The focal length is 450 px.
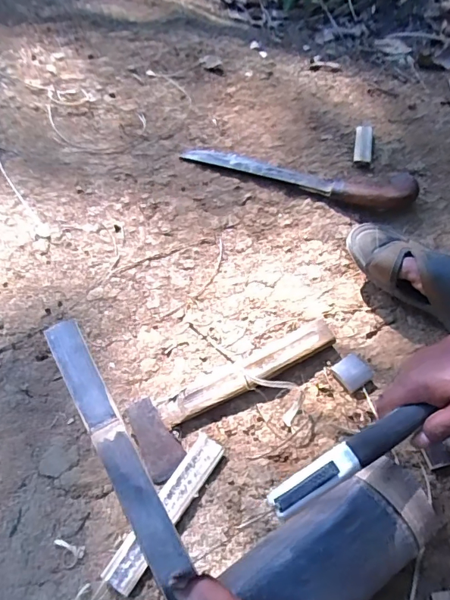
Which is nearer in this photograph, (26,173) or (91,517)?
(91,517)

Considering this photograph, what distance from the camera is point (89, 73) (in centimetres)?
92.3

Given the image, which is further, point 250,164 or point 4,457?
point 250,164

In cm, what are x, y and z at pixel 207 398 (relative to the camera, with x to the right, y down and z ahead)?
(-2.0, 11.5, 52.2)

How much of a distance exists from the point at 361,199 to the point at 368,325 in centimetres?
21.0

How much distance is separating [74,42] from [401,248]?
0.862 meters

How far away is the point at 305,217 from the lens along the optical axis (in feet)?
2.287

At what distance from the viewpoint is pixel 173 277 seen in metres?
0.633

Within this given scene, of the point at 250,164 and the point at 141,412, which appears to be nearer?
the point at 141,412

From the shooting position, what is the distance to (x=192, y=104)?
86.2 centimetres

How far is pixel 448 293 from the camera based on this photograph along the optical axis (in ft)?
1.766

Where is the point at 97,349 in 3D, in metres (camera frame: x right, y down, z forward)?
(-0.163, 0.064, 0.574)

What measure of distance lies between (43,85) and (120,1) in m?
0.452

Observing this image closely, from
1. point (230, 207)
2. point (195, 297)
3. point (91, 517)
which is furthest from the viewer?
point (230, 207)

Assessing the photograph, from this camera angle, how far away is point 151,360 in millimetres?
561

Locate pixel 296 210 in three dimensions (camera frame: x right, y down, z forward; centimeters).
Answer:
(11.3, -14.1, 70.4)

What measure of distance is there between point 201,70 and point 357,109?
0.331m

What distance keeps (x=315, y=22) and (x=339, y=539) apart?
4.125 feet

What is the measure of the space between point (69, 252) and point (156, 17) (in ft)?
2.471

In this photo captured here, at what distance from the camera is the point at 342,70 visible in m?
1.014

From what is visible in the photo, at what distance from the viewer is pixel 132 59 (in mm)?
961

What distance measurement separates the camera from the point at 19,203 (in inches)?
27.82

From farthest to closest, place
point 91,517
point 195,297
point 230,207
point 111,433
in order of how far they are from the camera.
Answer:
point 230,207 → point 195,297 → point 91,517 → point 111,433
